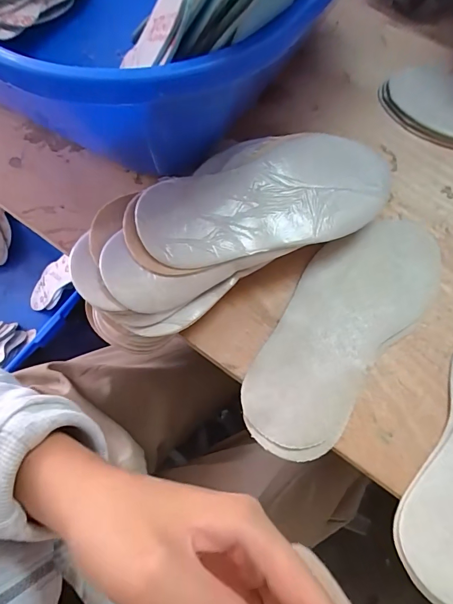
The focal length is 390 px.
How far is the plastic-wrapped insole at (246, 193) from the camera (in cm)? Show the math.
Edges: (135, 223), (388, 170)
Physical size: about 21.6 cm
Size in pixels = sqrt((388 - 135)^2 + (223 - 170)^2) = 258 px
Depth = focal length * physical size / size in pixels = 390 * 21.6 / 258 = 32.7 cm
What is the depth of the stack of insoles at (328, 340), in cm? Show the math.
Edges: (410, 221), (261, 446)
Physical size: about 22.8 cm
Size in pixels = sqrt((410 - 261)^2 + (446 - 221)^2) = 270 px
Depth = focal length * physical size / size in pixels = 390 * 22.8 / 270 = 32.9 cm
